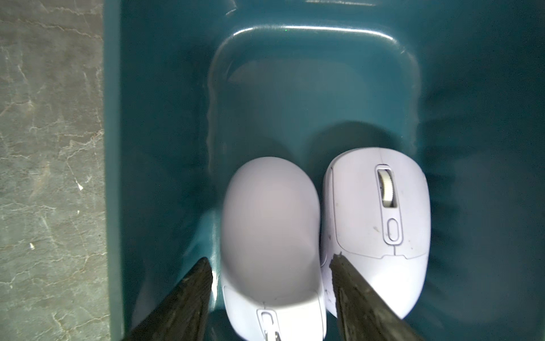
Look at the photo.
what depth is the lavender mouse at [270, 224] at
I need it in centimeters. 9.7 centimeters
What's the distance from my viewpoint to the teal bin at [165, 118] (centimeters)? 8.8 centimeters
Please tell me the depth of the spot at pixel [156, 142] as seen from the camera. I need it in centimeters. 8.3 centimeters
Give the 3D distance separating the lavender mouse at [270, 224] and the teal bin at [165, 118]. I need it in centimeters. 6.9 centimeters
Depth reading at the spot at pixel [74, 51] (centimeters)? 12.6 centimeters
